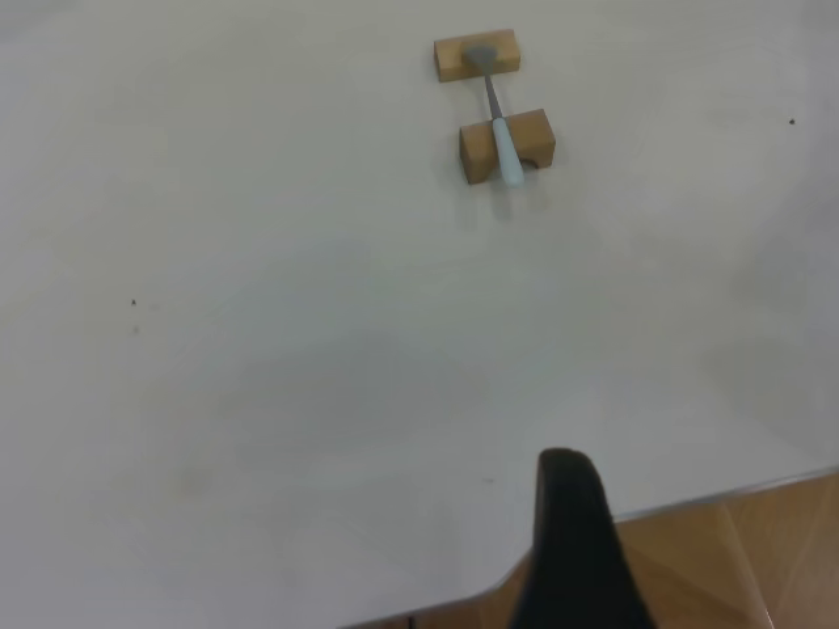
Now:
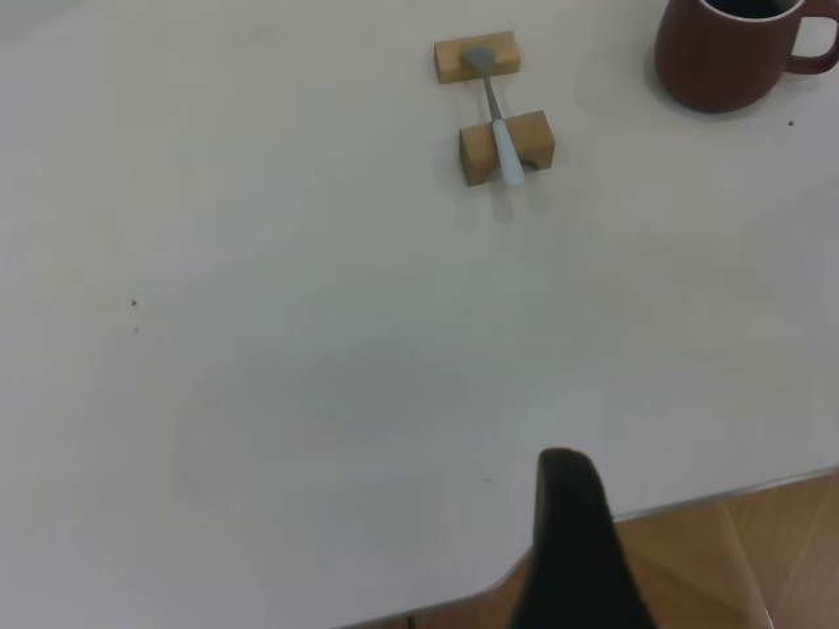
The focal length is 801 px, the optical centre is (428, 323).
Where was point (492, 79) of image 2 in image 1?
[493, 77]
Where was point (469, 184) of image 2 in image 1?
[469, 182]
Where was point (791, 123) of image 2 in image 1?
[792, 122]
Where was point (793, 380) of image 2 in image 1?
[795, 380]
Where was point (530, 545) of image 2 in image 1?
on the gripper
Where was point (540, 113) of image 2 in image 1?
[541, 111]
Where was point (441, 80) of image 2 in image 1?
[441, 78]
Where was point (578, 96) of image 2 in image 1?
[579, 94]
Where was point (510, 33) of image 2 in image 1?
[511, 31]
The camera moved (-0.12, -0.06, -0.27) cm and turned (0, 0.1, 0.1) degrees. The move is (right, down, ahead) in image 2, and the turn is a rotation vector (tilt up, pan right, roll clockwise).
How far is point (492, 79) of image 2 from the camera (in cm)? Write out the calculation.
In image 1: (493, 77)
Lens distortion: small
Corrected for the turn = (493, 77) rotated by (0, -0.1, -0.1) degrees = (491, 77)
Parallax in y = 77 − 79 = -2 px, too small to triangulate
Estimated depth ≈ 60.9 cm
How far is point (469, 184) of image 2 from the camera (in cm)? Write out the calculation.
In image 1: (469, 182)
Lens distortion: small
Corrected for the turn = (469, 182) rotated by (0, -0.1, -0.1) degrees = (467, 182)
Parallax in x = 467 − 469 = -2 px, too small to triangulate
Estimated depth ≈ 56.6 cm
